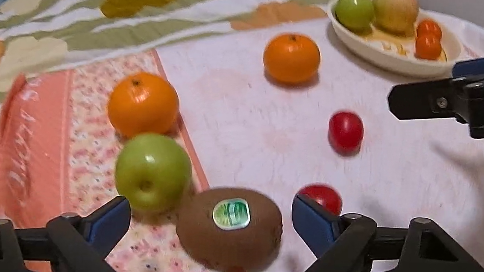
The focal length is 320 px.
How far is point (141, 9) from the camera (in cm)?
86.9
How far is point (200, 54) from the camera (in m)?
0.371
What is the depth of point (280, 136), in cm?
27.0
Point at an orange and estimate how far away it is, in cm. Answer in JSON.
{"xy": [143, 104], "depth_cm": 24.9}
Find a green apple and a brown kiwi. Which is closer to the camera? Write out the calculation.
Green apple: pixel (153, 172), depth: about 19.5 cm
Brown kiwi: pixel (229, 230), depth: about 17.0 cm
Comparison: 17.0 < 19.5
Closer to the camera: brown kiwi
